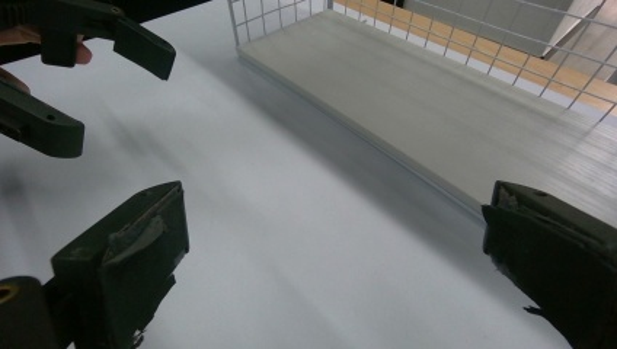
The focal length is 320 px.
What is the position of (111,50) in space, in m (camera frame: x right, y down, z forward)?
(-0.247, -0.156, 0.394)

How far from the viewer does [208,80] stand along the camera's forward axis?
34.7 centimetres

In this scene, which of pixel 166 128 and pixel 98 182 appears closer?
pixel 98 182

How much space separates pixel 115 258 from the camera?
6.0cm

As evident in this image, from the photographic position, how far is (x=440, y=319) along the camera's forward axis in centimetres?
18.6

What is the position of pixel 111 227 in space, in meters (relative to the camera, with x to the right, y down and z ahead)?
(-0.041, 0.011, 0.065)

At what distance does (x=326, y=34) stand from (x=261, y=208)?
250 millimetres

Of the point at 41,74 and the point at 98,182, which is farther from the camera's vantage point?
the point at 41,74

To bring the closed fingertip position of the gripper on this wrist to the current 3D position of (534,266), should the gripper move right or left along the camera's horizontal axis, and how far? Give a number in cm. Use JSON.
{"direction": "right", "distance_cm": 4.4}

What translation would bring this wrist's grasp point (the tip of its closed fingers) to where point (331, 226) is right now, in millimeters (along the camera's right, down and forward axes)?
(8, 31, 115)

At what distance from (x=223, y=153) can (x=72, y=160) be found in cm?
13.1

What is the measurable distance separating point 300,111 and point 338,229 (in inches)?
5.31

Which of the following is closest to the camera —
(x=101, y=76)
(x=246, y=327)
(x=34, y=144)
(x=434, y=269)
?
(x=34, y=144)

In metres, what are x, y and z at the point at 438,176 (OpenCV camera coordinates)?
(0.098, 0.002, 0.236)

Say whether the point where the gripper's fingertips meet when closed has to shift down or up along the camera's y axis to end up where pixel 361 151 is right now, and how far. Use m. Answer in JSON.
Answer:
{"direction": "up", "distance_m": 0.026}

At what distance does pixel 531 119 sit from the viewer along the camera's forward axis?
0.274 metres

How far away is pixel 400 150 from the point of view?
254mm

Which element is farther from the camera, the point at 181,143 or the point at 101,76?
the point at 101,76

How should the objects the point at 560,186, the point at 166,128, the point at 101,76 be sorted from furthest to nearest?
the point at 101,76 → the point at 166,128 → the point at 560,186

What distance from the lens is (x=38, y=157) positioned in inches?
10.79

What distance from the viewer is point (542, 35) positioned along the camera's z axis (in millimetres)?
1401

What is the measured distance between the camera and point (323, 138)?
0.935 ft

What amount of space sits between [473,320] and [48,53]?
1.006 feet

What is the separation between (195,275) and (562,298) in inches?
7.56

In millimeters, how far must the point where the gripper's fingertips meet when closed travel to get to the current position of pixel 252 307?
117

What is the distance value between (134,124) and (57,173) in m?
0.076

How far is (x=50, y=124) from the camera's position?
5.10 inches
